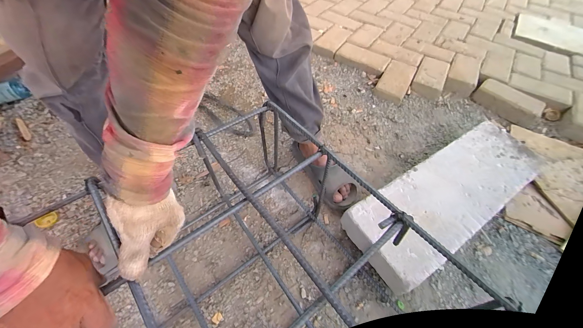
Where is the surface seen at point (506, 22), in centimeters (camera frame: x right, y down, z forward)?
(94.5, -62.1, 108.0)

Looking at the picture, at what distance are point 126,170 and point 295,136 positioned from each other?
17.50 inches

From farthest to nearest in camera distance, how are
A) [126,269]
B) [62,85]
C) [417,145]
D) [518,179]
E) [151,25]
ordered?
[417,145], [518,179], [62,85], [126,269], [151,25]

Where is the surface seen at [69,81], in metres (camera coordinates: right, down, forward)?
(-0.334, -0.124, 0.370)

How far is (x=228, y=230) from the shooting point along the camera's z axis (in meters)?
0.608

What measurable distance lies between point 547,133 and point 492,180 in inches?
16.02

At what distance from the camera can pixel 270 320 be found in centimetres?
49.1

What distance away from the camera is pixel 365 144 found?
762 mm

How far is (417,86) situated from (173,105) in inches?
34.46

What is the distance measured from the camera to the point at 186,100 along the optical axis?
0.253m

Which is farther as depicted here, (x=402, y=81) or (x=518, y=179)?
(x=402, y=81)

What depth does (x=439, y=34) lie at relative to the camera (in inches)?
42.13

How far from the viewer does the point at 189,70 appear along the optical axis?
23.1 cm

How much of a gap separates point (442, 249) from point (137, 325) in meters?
0.560

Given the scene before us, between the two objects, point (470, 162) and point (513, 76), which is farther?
point (513, 76)

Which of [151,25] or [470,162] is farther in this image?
[470,162]

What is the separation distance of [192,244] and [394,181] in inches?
20.13

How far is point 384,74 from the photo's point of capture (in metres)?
0.914

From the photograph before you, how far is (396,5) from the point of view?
47.87 inches

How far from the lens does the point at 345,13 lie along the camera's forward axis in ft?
3.857

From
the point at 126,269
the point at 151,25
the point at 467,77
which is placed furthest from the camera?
the point at 467,77

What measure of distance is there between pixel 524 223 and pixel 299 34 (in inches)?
26.70

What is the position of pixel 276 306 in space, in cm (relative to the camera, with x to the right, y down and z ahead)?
(-3.2, 29.3, 50.6)
